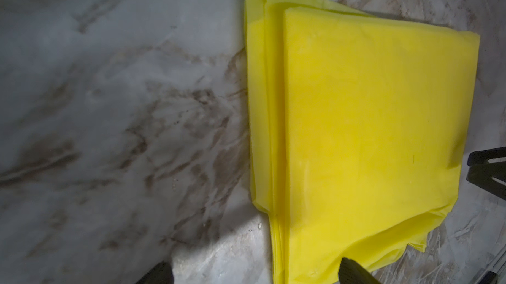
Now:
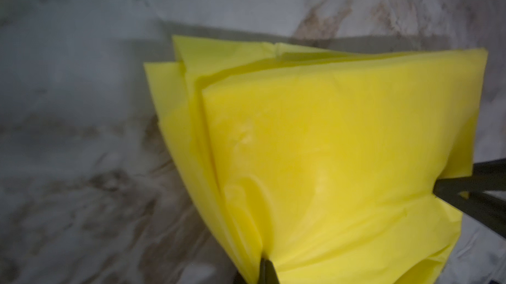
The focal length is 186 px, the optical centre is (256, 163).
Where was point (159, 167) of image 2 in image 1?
[233, 94]
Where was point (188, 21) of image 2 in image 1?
out of view
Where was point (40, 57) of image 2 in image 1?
[176, 4]
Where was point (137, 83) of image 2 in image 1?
[226, 31]
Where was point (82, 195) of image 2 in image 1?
[187, 102]
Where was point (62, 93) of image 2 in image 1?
[185, 30]
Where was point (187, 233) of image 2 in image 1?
[245, 148]
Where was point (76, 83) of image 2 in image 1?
[192, 24]
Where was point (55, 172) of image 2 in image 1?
[174, 82]
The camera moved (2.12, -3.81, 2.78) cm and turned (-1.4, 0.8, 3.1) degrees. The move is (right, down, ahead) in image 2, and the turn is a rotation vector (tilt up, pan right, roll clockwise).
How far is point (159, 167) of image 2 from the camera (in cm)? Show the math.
Match in image 1: (233, 94)
Lens distortion: small
With the camera's turn undone = (233, 94) rotated by (1.4, -0.8, -3.1) degrees = (226, 90)
Parallax in y = 90 − 167 = -77 px
Pixels from centre = 90 − 163 = -73 px
Depth = (focal length × move down − pixels from centre × move ahead) ÷ parallax = (186 × (-3.81) − (-73) × 2.78) ÷ (-77) = (-708.66 − (-202.94)) ÷ (-77) = -505.72 ÷ (-77) = 6.6 cm
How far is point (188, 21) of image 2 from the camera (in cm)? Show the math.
Match in image 1: out of view, so can't triangulate
Estimated depth ≈ 6.8 cm
